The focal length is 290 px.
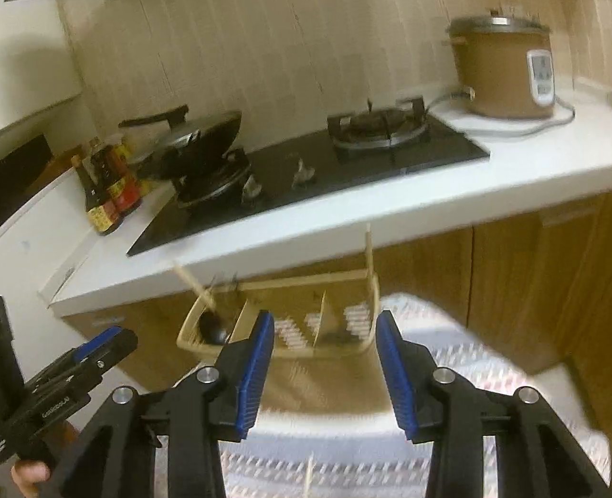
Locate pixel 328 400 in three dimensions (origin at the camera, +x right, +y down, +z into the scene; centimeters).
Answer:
(2.0, 15.1, 26.6)

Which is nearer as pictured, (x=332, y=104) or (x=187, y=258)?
(x=187, y=258)

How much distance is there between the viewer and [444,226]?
0.369 m

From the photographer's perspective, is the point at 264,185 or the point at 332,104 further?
the point at 332,104

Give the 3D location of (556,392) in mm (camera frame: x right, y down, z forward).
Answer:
(806, 473, 609)

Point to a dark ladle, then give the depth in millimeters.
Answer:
[214, 328], 289 millimeters

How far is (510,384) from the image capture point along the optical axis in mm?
227

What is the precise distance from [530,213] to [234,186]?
576 mm

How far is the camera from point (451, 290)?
46.9cm

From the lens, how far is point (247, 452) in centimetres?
28.4

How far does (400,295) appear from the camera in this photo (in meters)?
0.395

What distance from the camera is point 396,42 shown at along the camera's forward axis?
2.250 feet

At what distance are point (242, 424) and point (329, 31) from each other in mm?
921

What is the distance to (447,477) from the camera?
40mm

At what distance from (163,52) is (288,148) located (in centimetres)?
56.9

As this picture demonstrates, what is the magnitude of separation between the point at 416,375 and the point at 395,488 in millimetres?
233

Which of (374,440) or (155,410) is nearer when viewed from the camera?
(155,410)

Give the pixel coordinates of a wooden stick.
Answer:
[369,254]

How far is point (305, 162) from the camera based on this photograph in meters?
0.594
